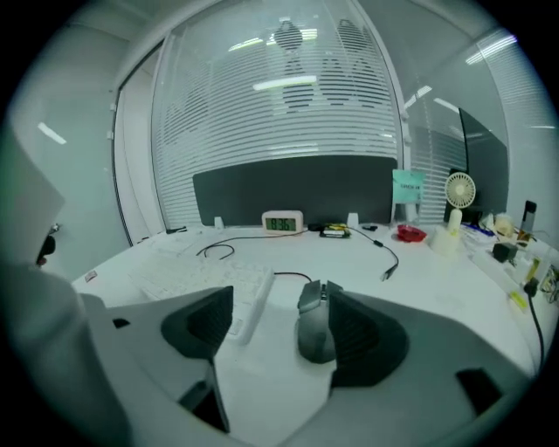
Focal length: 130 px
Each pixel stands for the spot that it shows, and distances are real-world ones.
point [229, 247] to point [294, 292] dist	0.257 m.
distance camera to point [229, 247]	0.385 m.
range to point [376, 183]	0.380 m.
point [351, 204]/point [167, 255] farther from lens	Point [351, 204].
